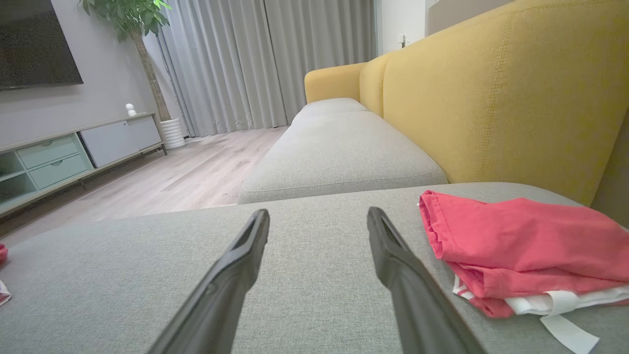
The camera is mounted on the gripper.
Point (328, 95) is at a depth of 2.61 m.
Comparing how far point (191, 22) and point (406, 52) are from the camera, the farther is point (191, 22).
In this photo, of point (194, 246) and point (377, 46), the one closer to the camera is point (194, 246).
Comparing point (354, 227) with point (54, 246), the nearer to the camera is point (354, 227).
